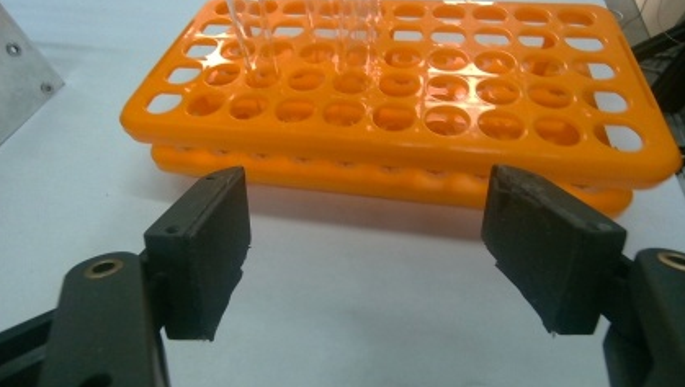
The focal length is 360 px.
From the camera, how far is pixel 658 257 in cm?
6.7

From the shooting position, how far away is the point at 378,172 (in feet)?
0.554

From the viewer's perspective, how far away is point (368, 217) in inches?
7.28

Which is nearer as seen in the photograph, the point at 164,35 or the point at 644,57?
the point at 164,35

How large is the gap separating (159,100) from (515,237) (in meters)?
0.180

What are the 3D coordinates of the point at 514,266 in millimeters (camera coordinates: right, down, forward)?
(44, 19, 91)

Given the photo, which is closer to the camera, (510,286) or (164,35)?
(510,286)

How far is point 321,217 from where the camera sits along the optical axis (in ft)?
0.612

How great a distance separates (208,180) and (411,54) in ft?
0.442

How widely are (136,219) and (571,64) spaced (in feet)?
0.772

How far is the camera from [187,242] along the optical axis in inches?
2.71

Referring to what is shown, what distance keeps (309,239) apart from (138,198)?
0.105m

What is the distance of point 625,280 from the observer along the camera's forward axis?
69 millimetres

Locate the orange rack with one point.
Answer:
(420, 120)

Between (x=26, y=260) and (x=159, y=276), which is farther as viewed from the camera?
(x=26, y=260)

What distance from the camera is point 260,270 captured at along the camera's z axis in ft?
0.561

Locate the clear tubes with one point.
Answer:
(255, 31)

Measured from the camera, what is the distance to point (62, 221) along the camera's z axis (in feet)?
0.640

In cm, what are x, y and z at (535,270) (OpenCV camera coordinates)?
(4.5, 1.8, 8.3)
